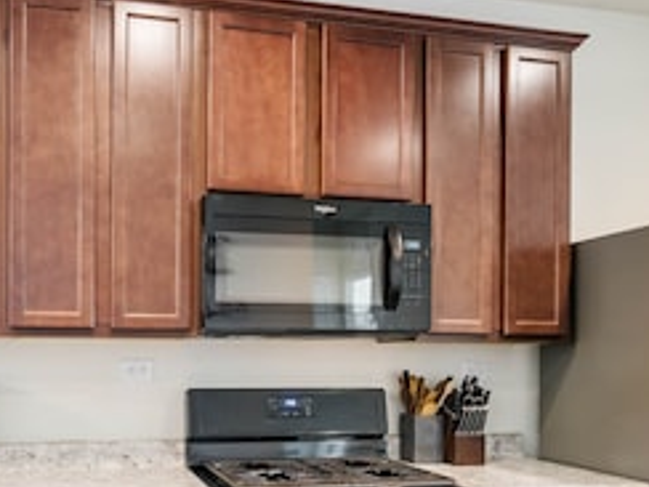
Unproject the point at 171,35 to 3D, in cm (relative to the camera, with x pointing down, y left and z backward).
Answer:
(-65, 50, -245)

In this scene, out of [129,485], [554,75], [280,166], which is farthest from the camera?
[554,75]

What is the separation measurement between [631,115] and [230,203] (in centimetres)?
201

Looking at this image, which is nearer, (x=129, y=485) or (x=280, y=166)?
(x=129, y=485)

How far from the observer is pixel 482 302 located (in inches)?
109

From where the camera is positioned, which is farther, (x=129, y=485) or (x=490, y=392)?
(x=490, y=392)

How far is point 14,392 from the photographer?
2.41m

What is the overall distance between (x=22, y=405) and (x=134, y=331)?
0.53 metres

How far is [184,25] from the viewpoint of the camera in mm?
2471

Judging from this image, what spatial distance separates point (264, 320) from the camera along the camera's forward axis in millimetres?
2386

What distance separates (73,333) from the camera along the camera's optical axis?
2248 millimetres

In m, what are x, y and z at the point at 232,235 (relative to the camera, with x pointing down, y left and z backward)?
(-0.02, 0.30, -2.40)

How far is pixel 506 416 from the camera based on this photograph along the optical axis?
3.10 metres

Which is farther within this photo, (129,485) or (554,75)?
(554,75)

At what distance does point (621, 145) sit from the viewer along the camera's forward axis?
3491mm

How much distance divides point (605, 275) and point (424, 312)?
67cm

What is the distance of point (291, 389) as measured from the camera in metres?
2.71

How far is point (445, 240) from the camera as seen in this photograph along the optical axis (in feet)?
9.00

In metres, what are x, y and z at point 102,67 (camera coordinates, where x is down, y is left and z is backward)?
(-0.54, 0.71, -2.36)

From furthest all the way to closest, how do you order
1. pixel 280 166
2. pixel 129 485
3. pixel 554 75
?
pixel 554 75, pixel 280 166, pixel 129 485

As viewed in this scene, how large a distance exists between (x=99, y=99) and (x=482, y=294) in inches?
58.3

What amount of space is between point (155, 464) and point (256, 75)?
4.49 feet

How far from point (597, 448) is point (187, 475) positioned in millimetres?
1442
